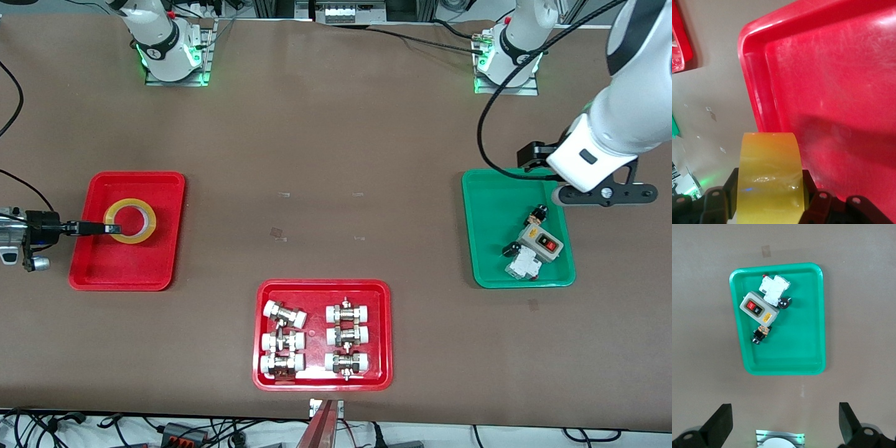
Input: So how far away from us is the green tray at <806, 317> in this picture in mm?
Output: Estimated at 545 millimetres.
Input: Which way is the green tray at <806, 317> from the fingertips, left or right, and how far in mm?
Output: 34 millimetres to the right.
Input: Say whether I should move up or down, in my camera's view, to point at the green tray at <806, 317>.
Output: Looks like up.
